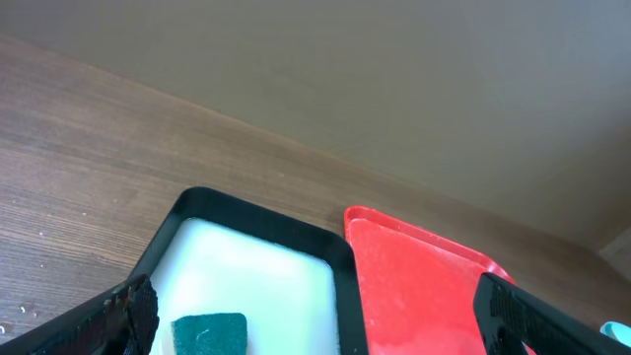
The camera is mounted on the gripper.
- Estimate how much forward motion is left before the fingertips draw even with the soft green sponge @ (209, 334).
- around 7.4 centimetres
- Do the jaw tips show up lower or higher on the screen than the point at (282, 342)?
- higher
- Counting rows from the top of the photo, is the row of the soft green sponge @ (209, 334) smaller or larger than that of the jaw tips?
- larger
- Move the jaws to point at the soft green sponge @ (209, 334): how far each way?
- 7.1 centimetres to the left / 11.6 centimetres down
